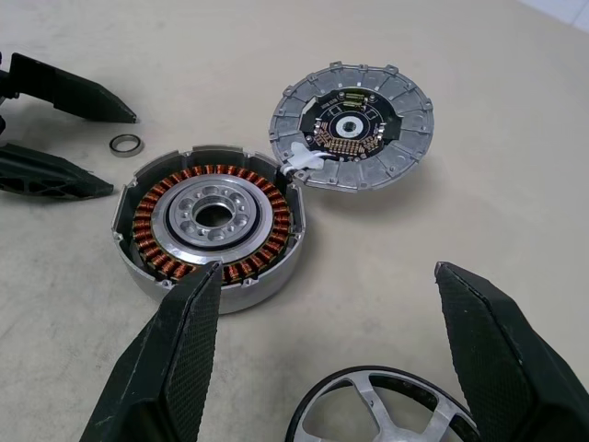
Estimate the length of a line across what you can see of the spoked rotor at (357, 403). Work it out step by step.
Actual size ≈ 6.1 cm
Endpoints: (299, 403), (459, 403)
Apparent size = 459 − 299 = 160 px
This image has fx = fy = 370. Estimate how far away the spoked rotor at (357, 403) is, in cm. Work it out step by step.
Distance = focal length × actual size ÷ apparent size = 370 × 6.1 ÷ 160 = 14.1 cm
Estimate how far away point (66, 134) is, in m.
0.24
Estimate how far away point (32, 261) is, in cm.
18.0
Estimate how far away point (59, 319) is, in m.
0.16
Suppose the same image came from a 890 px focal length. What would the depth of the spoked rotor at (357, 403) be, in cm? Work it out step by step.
Distance = focal length × actual size ÷ apparent size = 890 × 6.1 ÷ 160 = 33.9 cm
